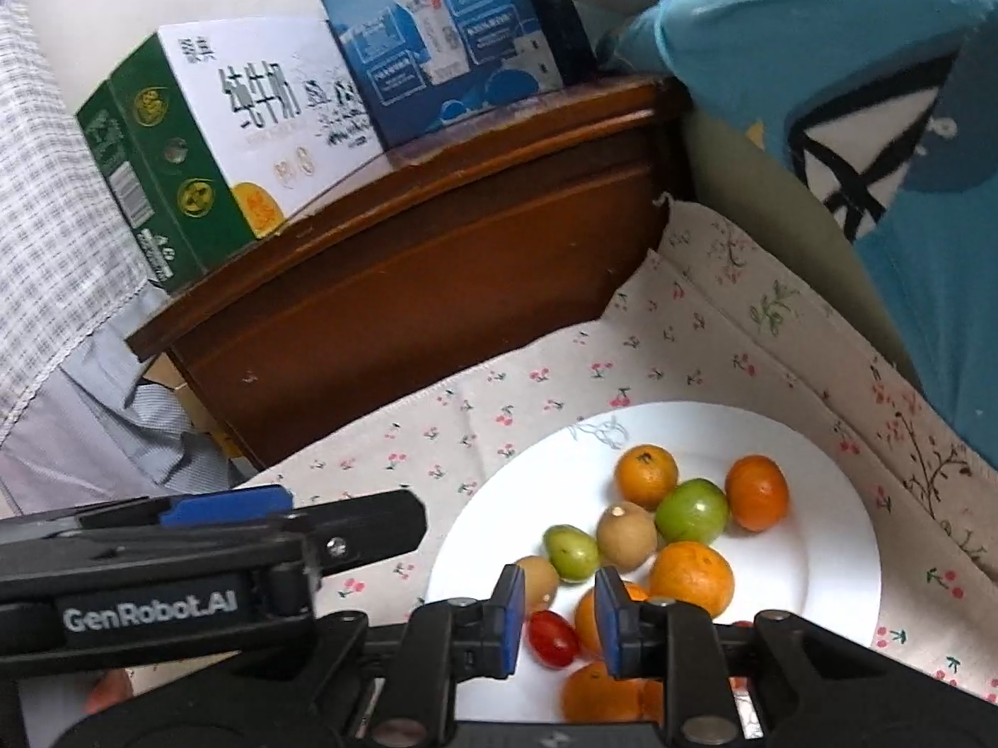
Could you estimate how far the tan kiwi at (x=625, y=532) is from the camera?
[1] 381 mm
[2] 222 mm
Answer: [2] 222 mm
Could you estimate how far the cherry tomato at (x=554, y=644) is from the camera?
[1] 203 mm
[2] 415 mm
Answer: [1] 203 mm
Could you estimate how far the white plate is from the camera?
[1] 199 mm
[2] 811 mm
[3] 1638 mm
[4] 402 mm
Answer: [1] 199 mm
